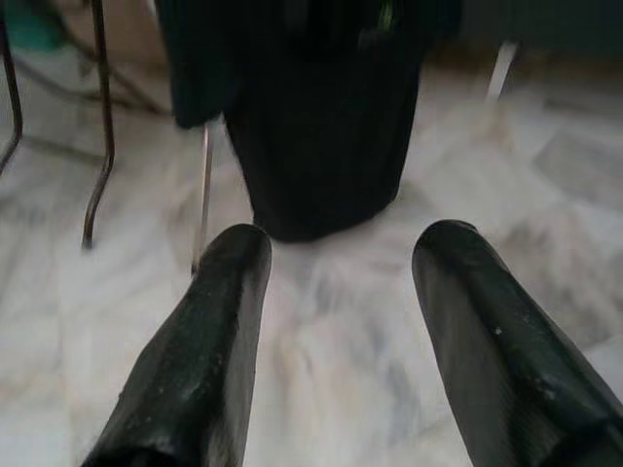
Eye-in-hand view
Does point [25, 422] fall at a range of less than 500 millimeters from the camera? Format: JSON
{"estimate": false}
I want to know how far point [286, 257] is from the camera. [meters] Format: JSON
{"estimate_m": 0.88}
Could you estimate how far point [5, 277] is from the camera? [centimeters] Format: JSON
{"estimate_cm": 92}
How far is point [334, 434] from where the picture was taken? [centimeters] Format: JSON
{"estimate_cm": 64}
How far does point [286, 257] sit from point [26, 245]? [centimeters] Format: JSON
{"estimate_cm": 68}
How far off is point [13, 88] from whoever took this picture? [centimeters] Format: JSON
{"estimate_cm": 92}
